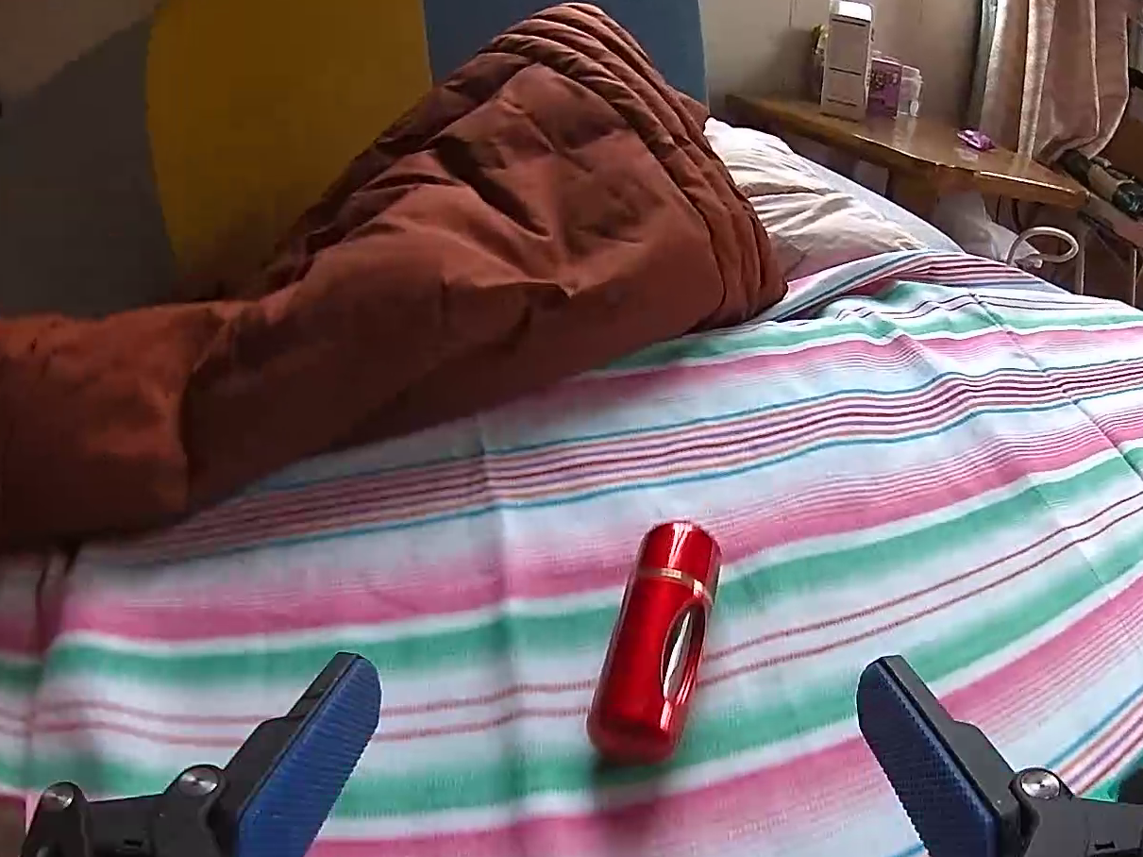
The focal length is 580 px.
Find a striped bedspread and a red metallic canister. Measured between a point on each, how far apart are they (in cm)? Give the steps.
Striped bedspread: at (960, 464), depth ≈ 22.4 cm
Red metallic canister: at (646, 686), depth ≈ 13.9 cm
Offset across the image ≈ 15.6 cm
Depth offset = 22.4 - 13.9 = 8.5 cm
Distance = sqrt(offset across the image^2 + depth offset^2) = sqrt(15.6^2 + 8.5^2) = 17.8 cm
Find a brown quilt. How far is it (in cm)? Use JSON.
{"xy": [551, 218], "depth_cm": 26.5}
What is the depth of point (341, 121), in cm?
53.5
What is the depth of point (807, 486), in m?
0.214
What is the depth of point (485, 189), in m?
0.271
